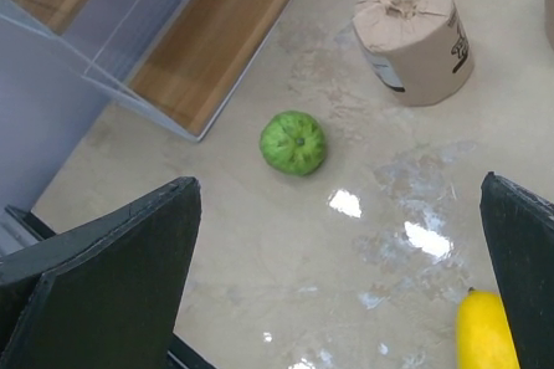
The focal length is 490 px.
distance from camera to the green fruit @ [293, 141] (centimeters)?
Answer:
53.8 centimeters
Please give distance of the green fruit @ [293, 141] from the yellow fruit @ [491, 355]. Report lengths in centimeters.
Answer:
28.4 centimeters
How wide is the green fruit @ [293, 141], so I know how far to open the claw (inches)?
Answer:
2.9 inches
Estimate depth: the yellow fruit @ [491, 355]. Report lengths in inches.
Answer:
14.9 inches
